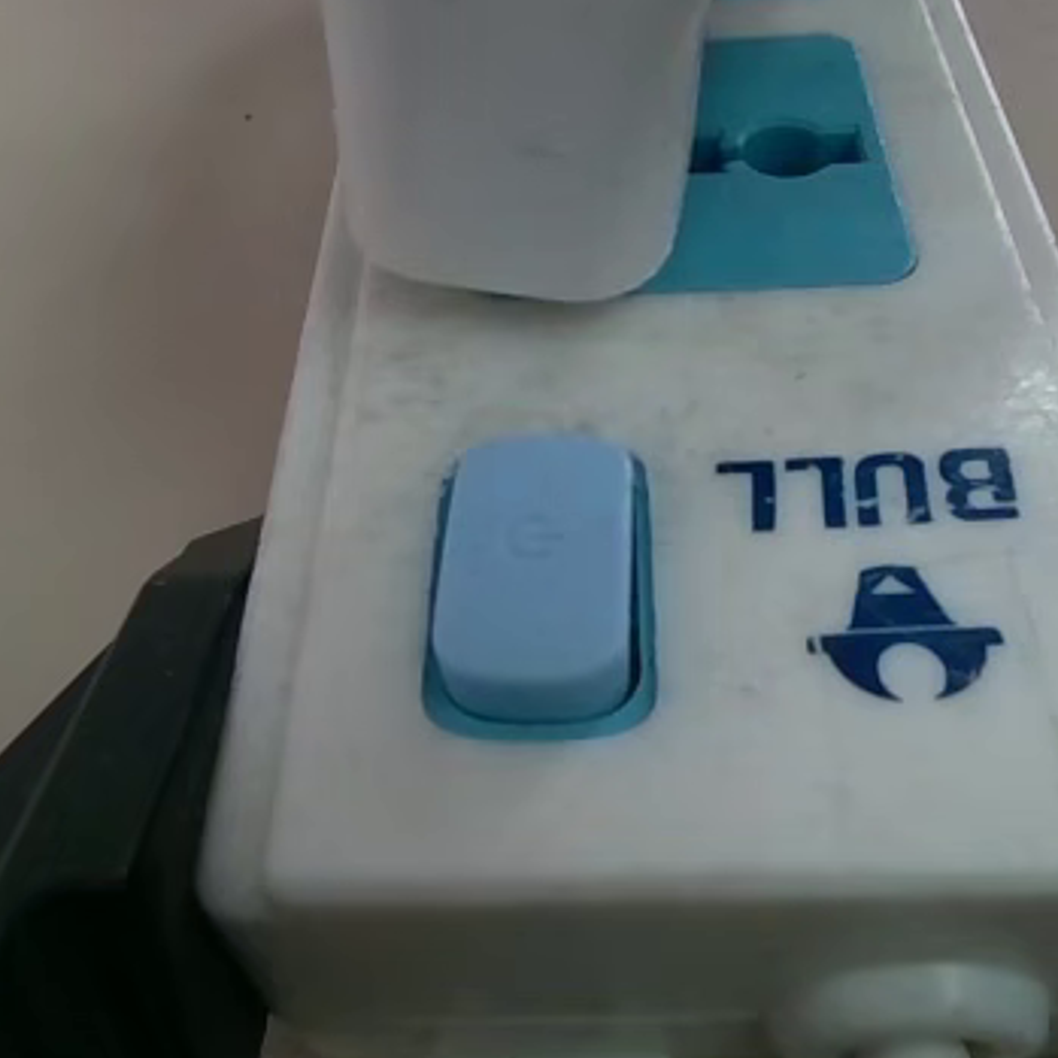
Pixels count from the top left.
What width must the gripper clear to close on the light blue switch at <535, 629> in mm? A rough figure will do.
around 11 mm

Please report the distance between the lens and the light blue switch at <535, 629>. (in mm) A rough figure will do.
around 66 mm

